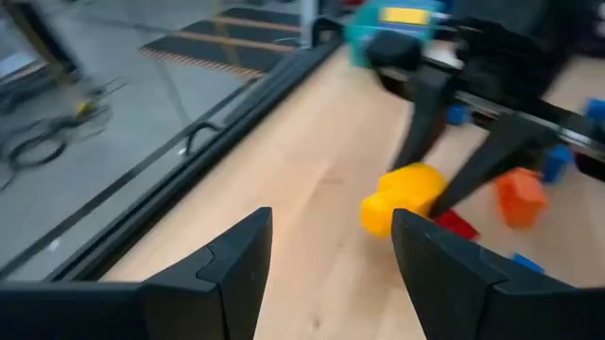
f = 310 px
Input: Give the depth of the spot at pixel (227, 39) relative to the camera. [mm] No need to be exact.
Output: 2997 mm
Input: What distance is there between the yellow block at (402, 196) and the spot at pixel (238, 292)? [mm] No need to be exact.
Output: 142 mm
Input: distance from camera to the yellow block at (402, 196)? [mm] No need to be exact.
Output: 190 mm
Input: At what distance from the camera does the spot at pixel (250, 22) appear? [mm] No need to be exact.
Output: 3376 mm
